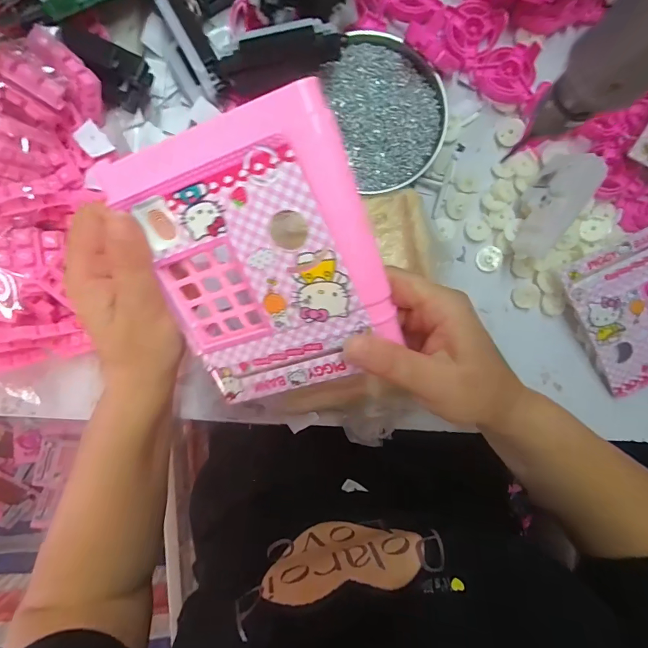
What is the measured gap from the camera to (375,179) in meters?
0.352

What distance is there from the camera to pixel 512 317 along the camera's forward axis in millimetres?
371

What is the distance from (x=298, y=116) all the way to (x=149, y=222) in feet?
0.328

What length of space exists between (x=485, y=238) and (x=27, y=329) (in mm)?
383

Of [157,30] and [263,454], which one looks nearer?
[157,30]

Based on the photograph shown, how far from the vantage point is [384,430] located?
0.342m

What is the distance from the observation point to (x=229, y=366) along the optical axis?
0.249 meters

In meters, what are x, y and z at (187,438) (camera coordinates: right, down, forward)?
(-0.262, 0.220, 0.741)

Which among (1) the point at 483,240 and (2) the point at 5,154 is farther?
(1) the point at 483,240

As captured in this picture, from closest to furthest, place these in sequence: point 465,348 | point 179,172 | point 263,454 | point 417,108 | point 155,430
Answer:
1. point 179,172
2. point 465,348
3. point 155,430
4. point 417,108
5. point 263,454

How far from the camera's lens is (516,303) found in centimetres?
37.1

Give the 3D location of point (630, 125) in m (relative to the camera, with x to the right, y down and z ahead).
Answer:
(0.275, -0.178, 0.347)

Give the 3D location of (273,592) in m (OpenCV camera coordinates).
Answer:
(-0.029, 0.154, 0.222)

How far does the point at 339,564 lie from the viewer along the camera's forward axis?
0.781ft

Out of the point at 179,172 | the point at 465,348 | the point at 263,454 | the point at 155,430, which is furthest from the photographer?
the point at 263,454

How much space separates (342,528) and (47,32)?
0.430 meters

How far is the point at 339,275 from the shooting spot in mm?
214

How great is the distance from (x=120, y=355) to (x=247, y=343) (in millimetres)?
73

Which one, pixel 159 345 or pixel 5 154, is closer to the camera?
pixel 159 345

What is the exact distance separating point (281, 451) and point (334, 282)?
11.08 inches

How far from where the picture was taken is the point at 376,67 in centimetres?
34.5

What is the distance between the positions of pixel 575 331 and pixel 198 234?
35.7cm

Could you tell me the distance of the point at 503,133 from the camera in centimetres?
36.1
